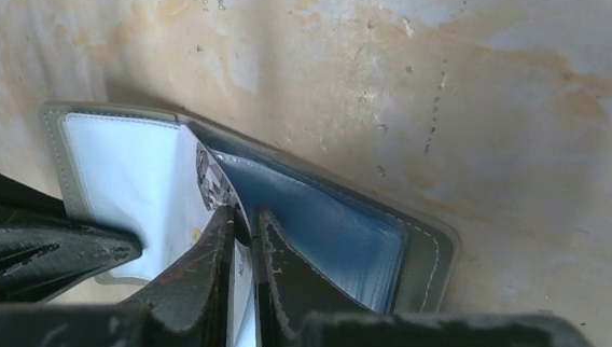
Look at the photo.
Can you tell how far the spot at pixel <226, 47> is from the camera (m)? 0.140 m
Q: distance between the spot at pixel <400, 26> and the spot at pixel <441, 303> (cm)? 7.3 cm
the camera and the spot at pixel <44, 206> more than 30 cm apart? No
